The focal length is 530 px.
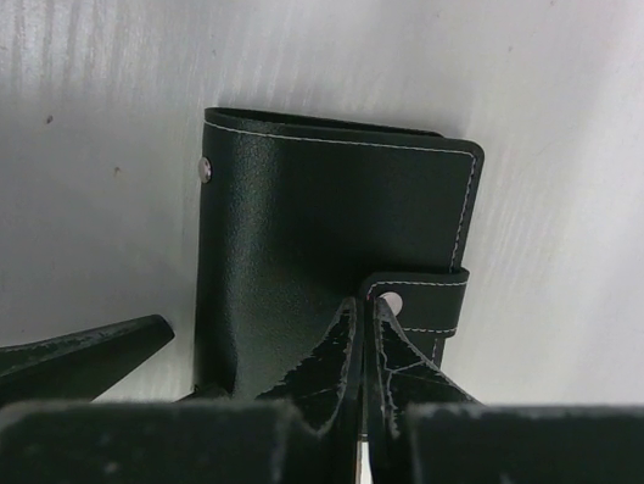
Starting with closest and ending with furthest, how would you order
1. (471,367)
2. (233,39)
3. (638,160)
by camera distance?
(233,39) → (638,160) → (471,367)

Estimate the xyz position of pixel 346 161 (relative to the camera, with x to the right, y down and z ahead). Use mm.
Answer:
(7, -22, 144)

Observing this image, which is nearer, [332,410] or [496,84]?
[332,410]

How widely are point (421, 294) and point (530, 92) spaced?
2.82 inches

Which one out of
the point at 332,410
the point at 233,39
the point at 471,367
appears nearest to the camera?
the point at 332,410

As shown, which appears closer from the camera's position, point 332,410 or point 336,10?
point 332,410

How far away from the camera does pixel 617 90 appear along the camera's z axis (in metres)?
0.162

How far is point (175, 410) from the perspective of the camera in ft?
0.114

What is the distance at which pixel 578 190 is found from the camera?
173mm

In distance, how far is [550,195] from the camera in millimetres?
172

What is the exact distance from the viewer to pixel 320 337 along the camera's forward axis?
16.4 cm

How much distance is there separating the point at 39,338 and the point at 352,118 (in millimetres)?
118

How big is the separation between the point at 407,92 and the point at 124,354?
0.112 m

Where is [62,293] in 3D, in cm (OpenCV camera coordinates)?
(-7.8, 1.6, 16.6)

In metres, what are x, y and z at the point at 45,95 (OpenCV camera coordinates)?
(-0.073, -0.039, 0.146)

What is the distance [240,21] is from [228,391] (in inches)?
4.29

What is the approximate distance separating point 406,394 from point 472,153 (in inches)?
3.57

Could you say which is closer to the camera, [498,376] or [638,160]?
[638,160]

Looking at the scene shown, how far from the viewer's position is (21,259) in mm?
161

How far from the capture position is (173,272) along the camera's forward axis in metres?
0.168

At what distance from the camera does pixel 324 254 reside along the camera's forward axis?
154 millimetres

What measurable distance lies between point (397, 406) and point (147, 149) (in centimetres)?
11.1

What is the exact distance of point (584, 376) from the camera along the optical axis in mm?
202
